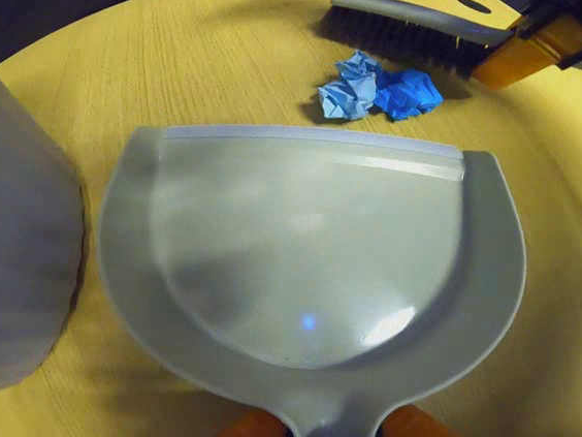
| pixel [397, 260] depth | 15 cm. |
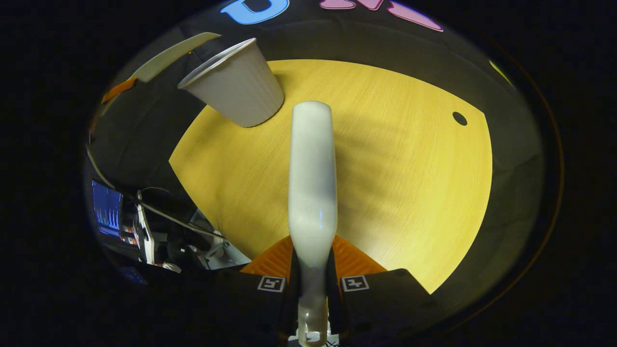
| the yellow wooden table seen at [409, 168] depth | 23 cm. |
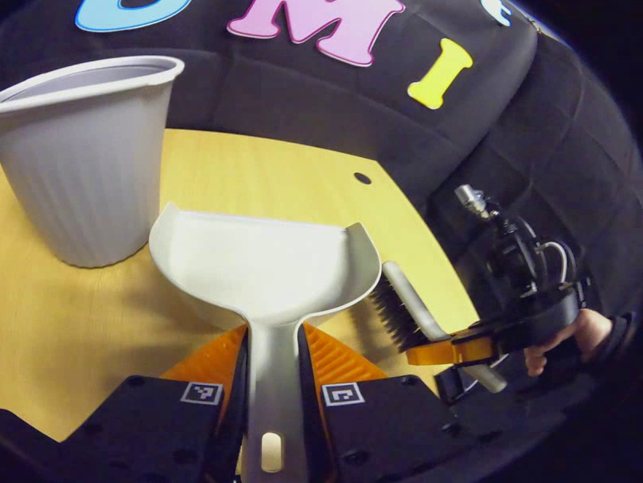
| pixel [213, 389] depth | 7 cm. |
